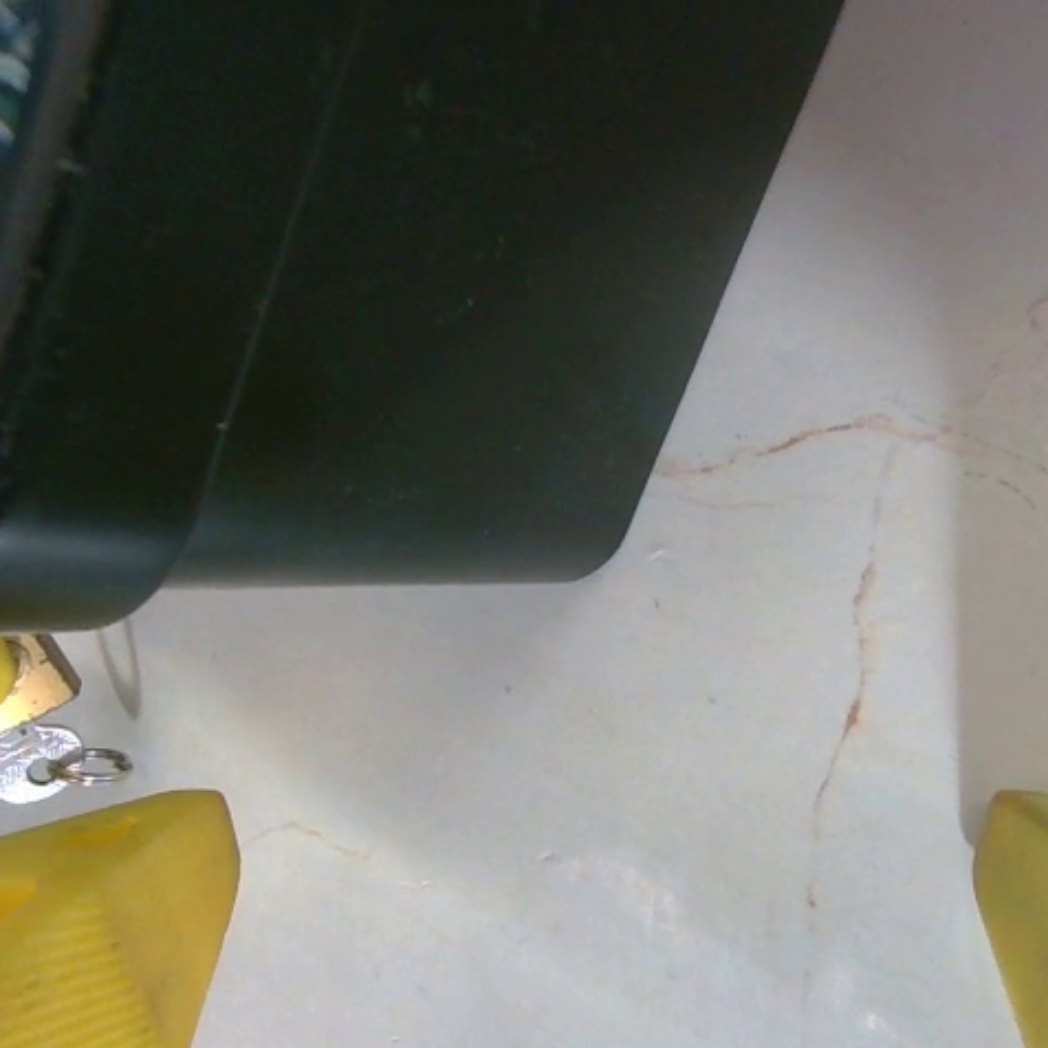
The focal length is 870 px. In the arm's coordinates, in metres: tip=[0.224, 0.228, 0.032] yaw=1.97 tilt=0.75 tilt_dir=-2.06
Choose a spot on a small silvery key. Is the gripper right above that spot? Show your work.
Small silvery key: at (38, 758)
Where the gripper would land: (697, 799)
Gap right in the image ≈ -0.147 m
Gap up in the image ≈ -0.009 m (measured parallel to the ground, though from here the point appears above the landing spot)
Image right, in the arm's axes = (cos(yaw), sin(yaw)) = (cos(1.97), sin(1.97)) = (-0.389, 0.921)
Image up, in the arm's axes = (-sin(yaw), cos(yaw)) = (-0.921, -0.389)
Move = gap right × image right + gap up × image up = -0.147 × (-0.389, 0.921) + (-0.009) × (-0.921, -0.389) = (0.065, -0.132) m
New position = tip + move = (0.224, 0.228) + (0.065, -0.132) = (0.289, 0.096) m
Length of the move = √(0.065² + (-0.132)²) = 0.147 m
Lined up (within 0.02 m)? 0.147 ≥ 0.02, so no
